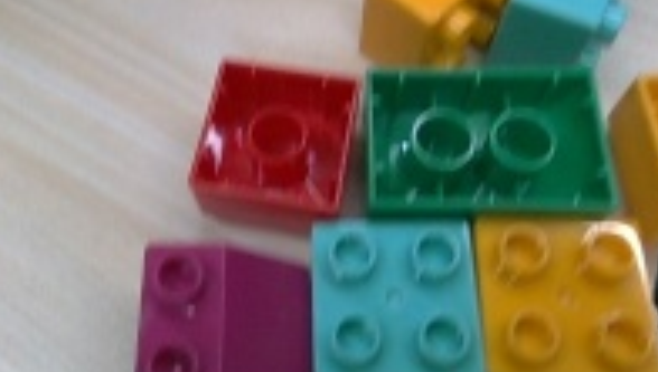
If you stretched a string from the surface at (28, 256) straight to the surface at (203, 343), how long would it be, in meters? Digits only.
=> 0.061
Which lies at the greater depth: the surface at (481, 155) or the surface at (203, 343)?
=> surface at (481, 155)
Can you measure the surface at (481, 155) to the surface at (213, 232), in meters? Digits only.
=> 0.063
